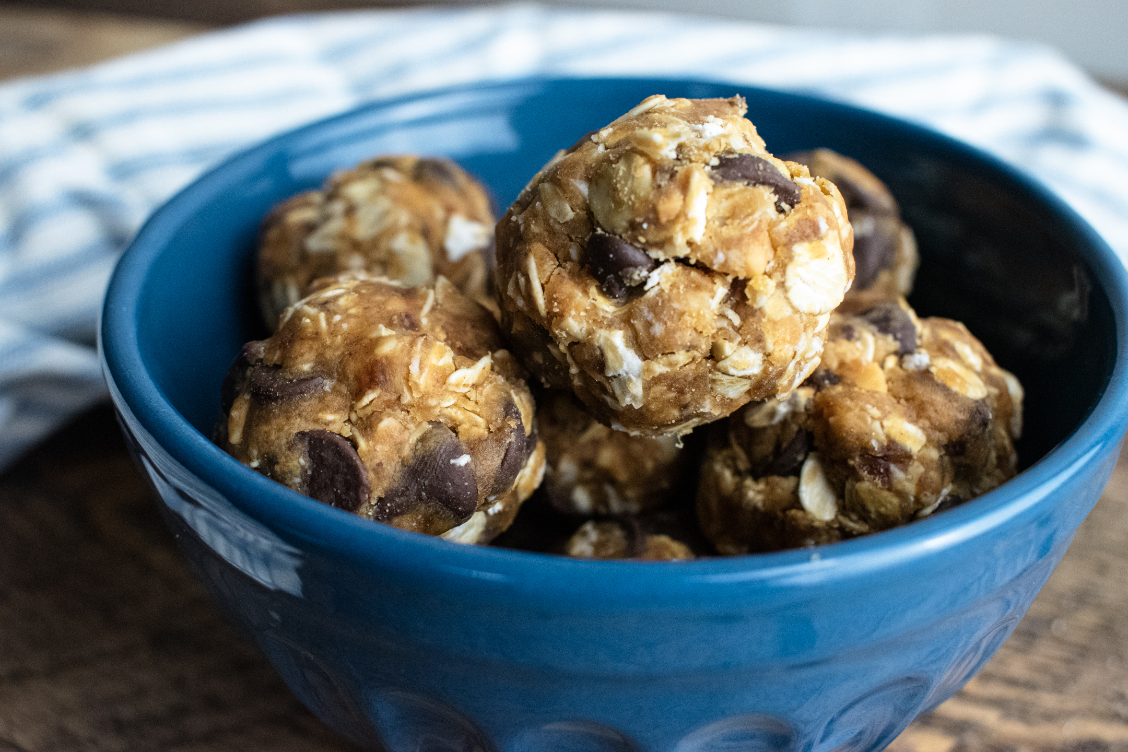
Width across the oat ball in bowl seen at [672, 267], please. In cm, please.

approx. 4 centimetres

